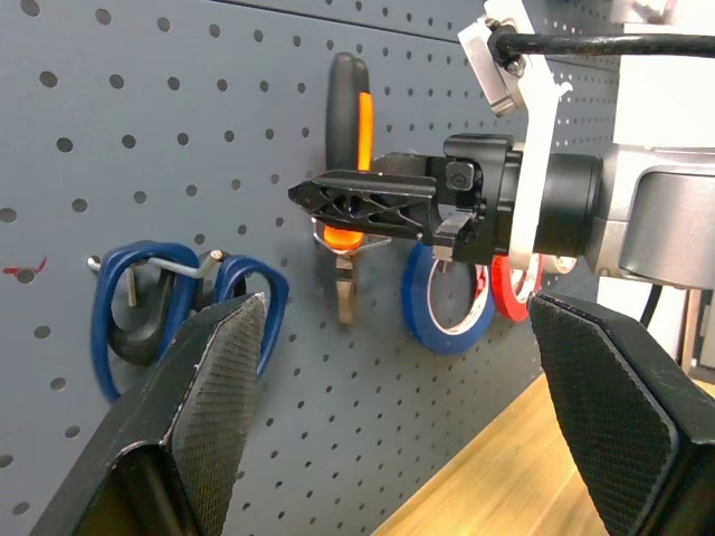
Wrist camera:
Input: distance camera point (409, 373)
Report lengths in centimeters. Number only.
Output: 37.7
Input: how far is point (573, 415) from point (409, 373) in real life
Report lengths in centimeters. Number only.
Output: 29.8
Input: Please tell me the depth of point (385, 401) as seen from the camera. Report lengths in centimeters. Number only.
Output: 36.4
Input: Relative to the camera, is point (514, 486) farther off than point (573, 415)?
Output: yes
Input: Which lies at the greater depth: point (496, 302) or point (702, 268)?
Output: point (496, 302)
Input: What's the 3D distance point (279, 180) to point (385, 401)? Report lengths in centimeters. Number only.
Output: 20.7
